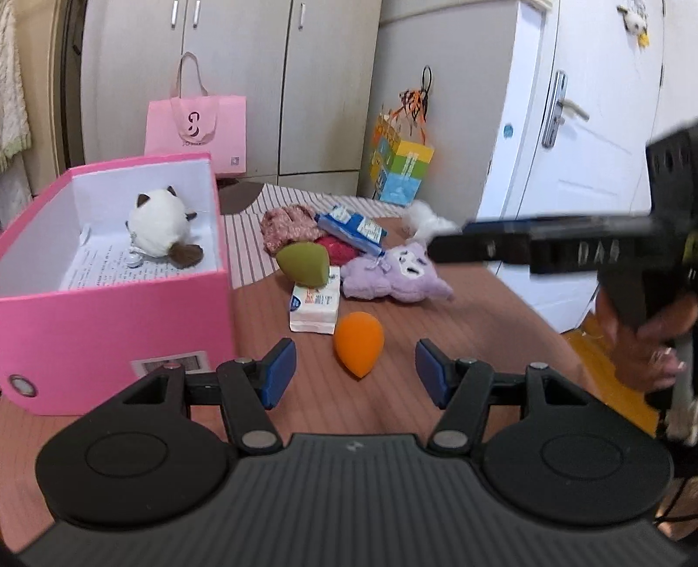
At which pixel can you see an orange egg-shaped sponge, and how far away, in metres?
(359, 343), 0.241 metres

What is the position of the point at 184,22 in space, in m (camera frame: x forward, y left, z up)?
(0.687, 0.519, 0.761)

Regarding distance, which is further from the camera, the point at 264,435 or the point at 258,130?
the point at 258,130

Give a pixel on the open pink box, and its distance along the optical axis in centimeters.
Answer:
[109, 305], 13.3 centimeters

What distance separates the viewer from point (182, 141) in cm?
80.8

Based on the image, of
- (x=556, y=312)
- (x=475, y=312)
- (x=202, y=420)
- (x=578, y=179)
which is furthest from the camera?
(x=556, y=312)

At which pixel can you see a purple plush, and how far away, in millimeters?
(393,277), 327 millimeters

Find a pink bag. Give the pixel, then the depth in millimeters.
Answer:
(196, 127), 820 millimeters

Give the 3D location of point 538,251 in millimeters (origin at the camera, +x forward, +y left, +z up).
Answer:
(124, -80, 8)

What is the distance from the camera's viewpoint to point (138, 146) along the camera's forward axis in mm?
834

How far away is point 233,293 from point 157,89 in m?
0.888

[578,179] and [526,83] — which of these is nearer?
[526,83]

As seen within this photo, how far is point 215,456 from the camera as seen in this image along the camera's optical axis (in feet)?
0.173

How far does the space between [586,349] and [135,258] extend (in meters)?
1.754

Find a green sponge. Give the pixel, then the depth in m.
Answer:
[303, 264], 0.297 m

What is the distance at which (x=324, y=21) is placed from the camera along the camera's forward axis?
89.2 cm

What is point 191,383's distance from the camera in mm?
88

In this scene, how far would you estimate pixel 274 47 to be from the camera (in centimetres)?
87.7

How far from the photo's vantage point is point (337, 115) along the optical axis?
1.124 meters

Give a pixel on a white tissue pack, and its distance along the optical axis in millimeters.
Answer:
(315, 305), 285 millimeters

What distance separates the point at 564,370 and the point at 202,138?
3.258 ft

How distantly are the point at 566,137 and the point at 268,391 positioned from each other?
974 mm

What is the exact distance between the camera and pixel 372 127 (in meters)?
1.187
